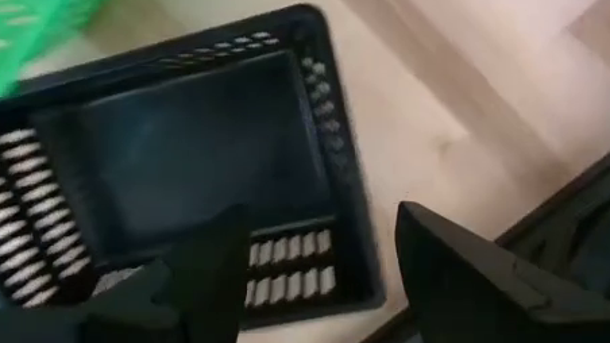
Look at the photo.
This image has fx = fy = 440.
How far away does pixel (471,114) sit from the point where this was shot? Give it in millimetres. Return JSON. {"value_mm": 227}
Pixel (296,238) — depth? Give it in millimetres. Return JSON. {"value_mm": 239}
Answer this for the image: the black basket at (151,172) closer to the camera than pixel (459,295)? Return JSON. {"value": false}
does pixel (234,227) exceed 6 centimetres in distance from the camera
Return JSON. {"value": true}
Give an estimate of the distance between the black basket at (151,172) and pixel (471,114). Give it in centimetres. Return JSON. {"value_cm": 17.2}
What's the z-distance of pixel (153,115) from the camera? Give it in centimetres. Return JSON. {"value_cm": 22.2}
